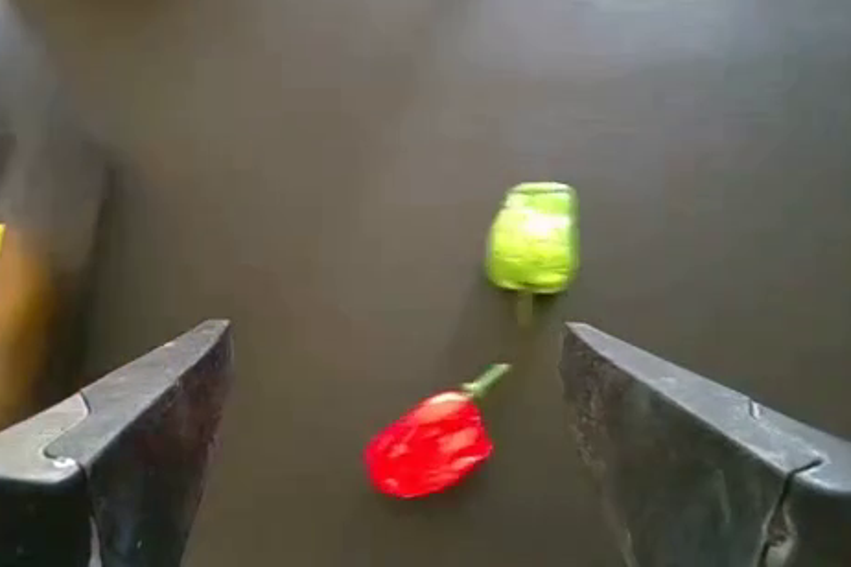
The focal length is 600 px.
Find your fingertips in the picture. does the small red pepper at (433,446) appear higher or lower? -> In the picture, the small red pepper at (433,446) appears lower than the fingertips.
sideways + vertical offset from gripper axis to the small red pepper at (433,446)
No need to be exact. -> The in-plane displacement from the gripper axis to the small red pepper at (433,446) amounts to 0.02 m to the right and 0.06 m down.
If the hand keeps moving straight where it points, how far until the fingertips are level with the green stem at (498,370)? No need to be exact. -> Close to 0.07 m.
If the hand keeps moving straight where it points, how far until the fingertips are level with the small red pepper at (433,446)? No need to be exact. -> Close to 0.05 m.
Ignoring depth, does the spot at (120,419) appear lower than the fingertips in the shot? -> Yes.
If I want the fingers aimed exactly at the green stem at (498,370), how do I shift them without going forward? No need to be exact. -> I'd say 0.04 m to the right and 0.05 m down.
